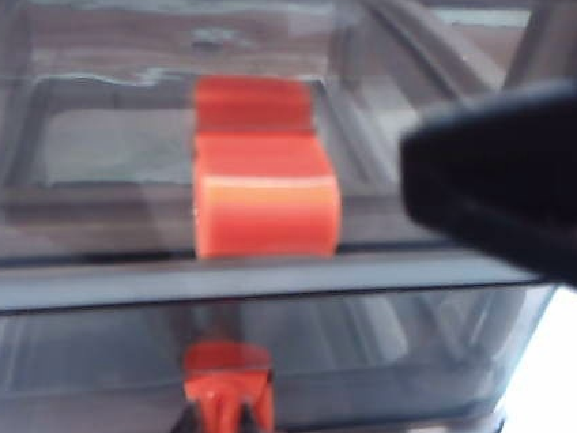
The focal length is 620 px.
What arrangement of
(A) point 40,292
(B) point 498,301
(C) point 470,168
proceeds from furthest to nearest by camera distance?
1. (B) point 498,301
2. (A) point 40,292
3. (C) point 470,168

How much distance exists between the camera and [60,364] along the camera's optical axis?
106 millimetres

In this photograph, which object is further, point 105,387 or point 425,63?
point 105,387

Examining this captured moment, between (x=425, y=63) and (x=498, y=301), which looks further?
(x=498, y=301)

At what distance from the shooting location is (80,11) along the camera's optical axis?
69 millimetres

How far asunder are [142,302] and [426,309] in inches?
2.02

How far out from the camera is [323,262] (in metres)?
0.098

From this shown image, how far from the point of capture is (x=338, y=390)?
12.4 cm

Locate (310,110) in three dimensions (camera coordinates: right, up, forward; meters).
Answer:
(0.003, 0.014, 0.083)

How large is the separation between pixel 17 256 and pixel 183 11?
4.5 cm

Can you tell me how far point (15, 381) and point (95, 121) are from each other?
0.181 feet

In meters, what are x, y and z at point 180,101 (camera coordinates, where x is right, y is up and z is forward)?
(-0.014, 0.015, 0.079)

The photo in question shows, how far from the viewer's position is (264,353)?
4.38 inches

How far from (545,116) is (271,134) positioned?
34 millimetres

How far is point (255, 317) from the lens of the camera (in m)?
0.105

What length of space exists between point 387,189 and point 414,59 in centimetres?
2.2

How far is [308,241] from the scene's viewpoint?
0.076 m

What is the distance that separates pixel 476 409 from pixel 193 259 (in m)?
0.077

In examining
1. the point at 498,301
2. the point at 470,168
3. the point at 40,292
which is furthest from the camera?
the point at 498,301

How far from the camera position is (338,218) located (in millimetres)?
75

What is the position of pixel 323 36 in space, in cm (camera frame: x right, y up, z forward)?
(0.4, 2.3, 7.7)

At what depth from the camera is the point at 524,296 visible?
0.378 ft
